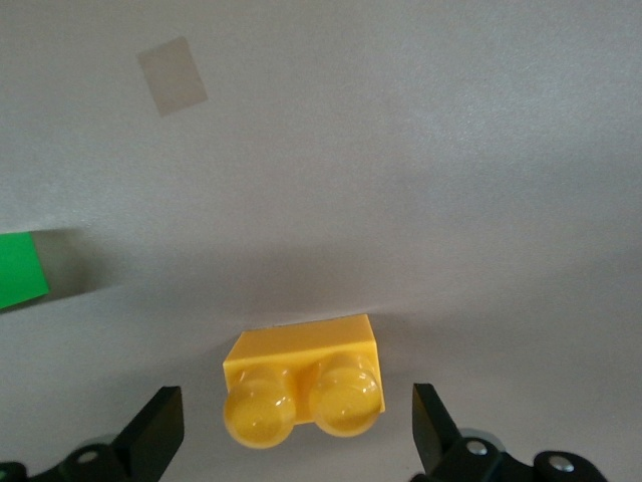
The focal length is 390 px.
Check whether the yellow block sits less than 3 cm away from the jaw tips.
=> yes
